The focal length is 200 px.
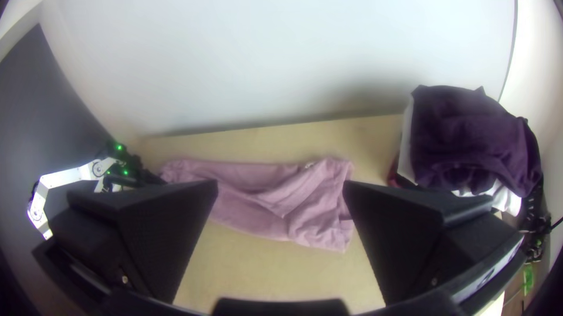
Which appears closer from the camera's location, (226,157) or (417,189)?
(417,189)

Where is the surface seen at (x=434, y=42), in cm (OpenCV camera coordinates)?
(41.5, -25.0, 38.6)

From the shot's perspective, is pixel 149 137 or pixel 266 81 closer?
pixel 266 81

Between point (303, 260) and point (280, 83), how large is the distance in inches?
19.20

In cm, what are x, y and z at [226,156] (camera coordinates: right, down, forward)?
(-16.1, 6.4, 56.2)

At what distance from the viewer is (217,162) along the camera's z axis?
55.1 cm

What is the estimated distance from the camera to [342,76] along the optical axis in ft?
1.800

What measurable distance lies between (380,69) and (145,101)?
0.966 m

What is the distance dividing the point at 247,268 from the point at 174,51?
651 mm

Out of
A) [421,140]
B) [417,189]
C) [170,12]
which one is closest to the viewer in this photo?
[421,140]

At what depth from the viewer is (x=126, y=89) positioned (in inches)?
29.23

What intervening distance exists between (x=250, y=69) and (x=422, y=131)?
19.28 inches

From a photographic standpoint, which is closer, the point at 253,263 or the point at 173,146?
the point at 253,263

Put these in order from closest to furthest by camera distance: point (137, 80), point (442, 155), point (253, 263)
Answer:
point (442, 155), point (253, 263), point (137, 80)

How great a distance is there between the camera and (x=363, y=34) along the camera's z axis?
43.6 centimetres

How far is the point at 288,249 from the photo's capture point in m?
0.331

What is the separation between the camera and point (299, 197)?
1.321 feet

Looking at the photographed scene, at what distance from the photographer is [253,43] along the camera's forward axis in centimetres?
51.3

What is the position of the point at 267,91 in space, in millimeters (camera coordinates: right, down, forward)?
(-46, -138, 639)

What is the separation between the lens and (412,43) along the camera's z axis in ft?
1.359

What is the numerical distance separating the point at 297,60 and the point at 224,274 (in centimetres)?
55.6

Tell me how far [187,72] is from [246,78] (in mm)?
221

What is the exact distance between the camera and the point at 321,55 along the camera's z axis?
51.1cm
